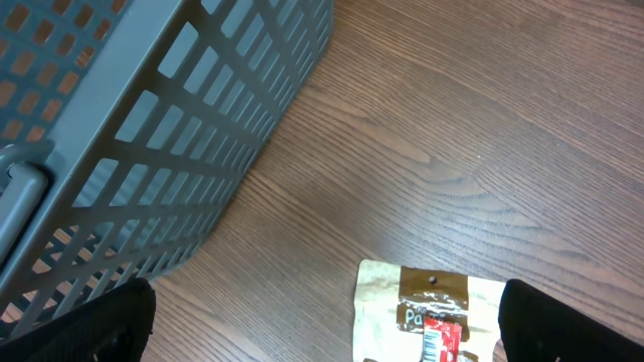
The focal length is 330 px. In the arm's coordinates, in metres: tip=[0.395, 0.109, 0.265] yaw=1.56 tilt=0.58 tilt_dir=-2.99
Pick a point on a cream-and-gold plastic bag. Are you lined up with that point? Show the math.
Cream-and-gold plastic bag: pixel (404, 293)
Going straight down, the gripper lands at: (348, 240)
Error right in the picture ~ 0.057 m
Error up in the picture ~ -0.052 m
Picture right, in the arm's axes = (cos(yaw), sin(yaw)) = (cos(1.56), sin(1.56)) = (0.011, 1.000)
Picture up, in the arm's axes = (-sin(yaw), cos(yaw)) = (-1.000, 0.011)
Move = error right * picture right + error up * picture up = 0.057 * (0.011, 1.000) + (-0.052) * (-1.000, 0.011) = (0.053, 0.056) m
New position = tip + move = (0.395, 0.109) + (0.053, 0.056) = (0.448, 0.165) m
Length of the move = sqrt(0.053**2 + 0.056**2) = 0.077 m
Lined up (within 0.02 m)? 0.077 >= 0.02, so no
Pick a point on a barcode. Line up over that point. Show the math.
Barcode: pixel (433, 337)
Going straight down, the gripper lands at: (348, 240)
Error right in the picture ~ 0.082 m
Error up in the picture ~ -0.089 m
Picture right, in the arm's axes = (cos(yaw), sin(yaw)) = (cos(1.56), sin(1.56)) = (0.011, 1.000)
Picture up, in the arm's axes = (-sin(yaw), cos(yaw)) = (-1.000, 0.011)
Move = error right * picture right + error up * picture up = 0.082 * (0.011, 1.000) + (-0.089) * (-1.000, 0.011) = (0.090, 0.081) m
New position = tip + move = (0.395, 0.109) + (0.090, 0.081) = (0.485, 0.190) m
Length of the move = sqrt(0.090**2 + 0.081**2) = 0.121 m
Lined up before the move (within 0.02 m)? 0.121 >= 0.02, so no
